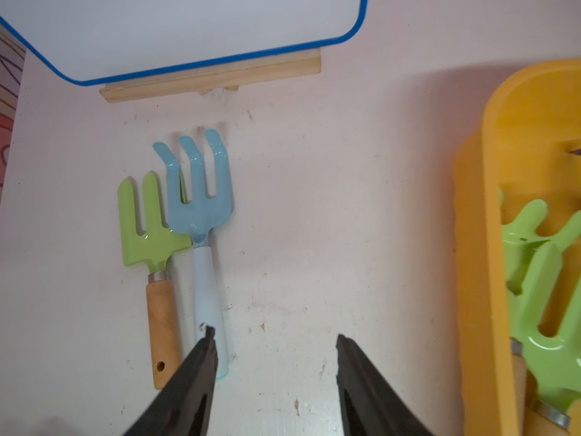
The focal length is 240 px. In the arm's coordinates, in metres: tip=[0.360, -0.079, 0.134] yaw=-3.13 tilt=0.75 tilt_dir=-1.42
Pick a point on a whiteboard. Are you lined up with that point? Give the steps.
Whiteboard: pixel (169, 29)
Going straight down, the gripper lands at: (292, 316)
Gap right in the picture ≈ -0.092 m
Gap up in the picture ≈ 0.219 m
Picture right, in the arm's axes = (cos(yaw), sin(yaw)) = (cos(-3.13), sin(-3.13)) = (-1.000, -0.012)
Picture up, in the arm's axes = (-sin(yaw), cos(yaw)) = (0.012, -1.000)
Move = gap right × picture right + gap up × picture up = -0.092 × (-1.000, -0.012) + 0.219 × (0.012, -1.000) = (0.095, -0.218) m
New position = tip + move = (0.360, -0.079) + (0.095, -0.218) = (0.455, -0.297) m
Distance to move = √(0.095² + (-0.218)²) = 0.238 m
Lined up (within 0.02 m)? 0.238 ≥ 0.02, so no
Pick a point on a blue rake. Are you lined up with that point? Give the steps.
Blue rake: pixel (199, 212)
Going straight down, the gripper lands at: (292, 316)
Gap right in the picture ≈ -0.088 m
Gap up in the picture ≈ 0.090 m
Picture right, in the arm's axes = (cos(yaw), sin(yaw)) = (cos(-3.13), sin(-3.13)) = (-1.000, -0.012)
Picture up, in the arm's axes = (-sin(yaw), cos(yaw)) = (0.012, -1.000)
Move = gap right × picture right + gap up × picture up = -0.088 × (-1.000, -0.012) + 0.090 × (0.012, -1.000) = (0.089, -0.089) m
New position = tip + move = (0.360, -0.079) + (0.089, -0.089) = (0.449, -0.168) m
Distance to move = √(0.089² + (-0.089)²) = 0.126 m
Lined up (within 0.02 m)? 0.126 ≥ 0.02, so no
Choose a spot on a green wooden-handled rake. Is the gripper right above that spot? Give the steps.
Green wooden-handled rake: pixel (149, 233)
Going straight down, the gripper lands at: (292, 316)
Gap right in the picture ≈ -0.140 m
Gap up in the picture ≈ 0.073 m
Picture right, in the arm's axes = (cos(yaw), sin(yaw)) = (cos(-3.13), sin(-3.13)) = (-1.000, -0.012)
Picture up, in the arm's axes = (-sin(yaw), cos(yaw)) = (0.012, -1.000)
Move = gap right × picture right + gap up × picture up = -0.140 × (-1.000, -0.012) + 0.073 × (0.012, -1.000) = (0.141, -0.071) m
New position = tip + move = (0.360, -0.079) + (0.141, -0.071) = (0.501, -0.150) m
Distance to move = √(0.141² + (-0.071)²) = 0.158 m
Lined up (within 0.02 m)? 0.158 ≥ 0.02, so no
